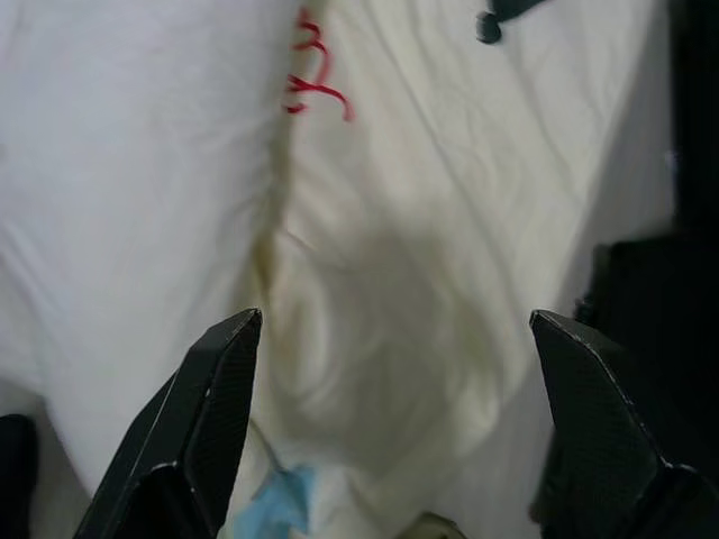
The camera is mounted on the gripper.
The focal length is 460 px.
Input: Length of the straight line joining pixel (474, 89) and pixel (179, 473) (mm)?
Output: Just about 251 mm.
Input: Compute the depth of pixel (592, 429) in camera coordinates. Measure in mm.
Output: I'd say 82 mm.
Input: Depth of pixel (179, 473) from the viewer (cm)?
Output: I'd estimate 6.7 cm.
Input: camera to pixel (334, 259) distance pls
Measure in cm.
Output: 21.8 cm or so.
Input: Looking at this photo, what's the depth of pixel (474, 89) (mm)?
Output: Depth: 259 mm.
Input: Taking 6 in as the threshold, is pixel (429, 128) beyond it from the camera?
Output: Yes
